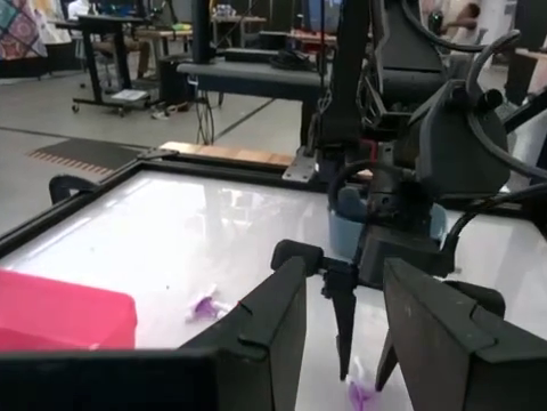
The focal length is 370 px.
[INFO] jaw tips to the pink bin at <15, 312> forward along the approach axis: 189 mm
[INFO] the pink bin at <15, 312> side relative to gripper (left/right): left
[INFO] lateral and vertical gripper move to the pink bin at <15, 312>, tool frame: left by 288 mm / down by 151 mm
